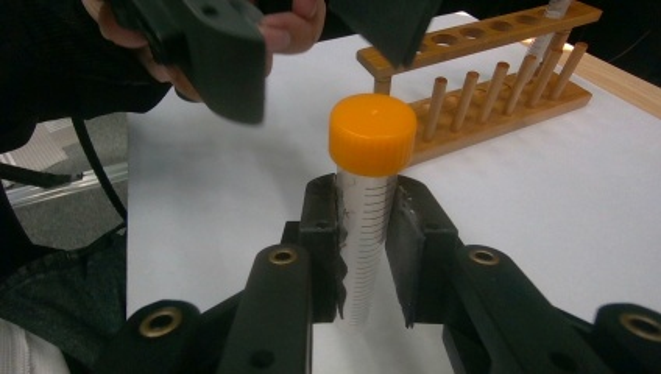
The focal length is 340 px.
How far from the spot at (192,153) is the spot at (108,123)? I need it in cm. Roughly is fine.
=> 144 cm.
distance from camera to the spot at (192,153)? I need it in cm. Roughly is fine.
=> 33 cm.
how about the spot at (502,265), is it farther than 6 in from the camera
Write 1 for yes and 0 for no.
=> 0
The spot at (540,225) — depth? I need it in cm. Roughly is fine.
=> 26 cm.
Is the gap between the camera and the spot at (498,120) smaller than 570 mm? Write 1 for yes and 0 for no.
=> 1
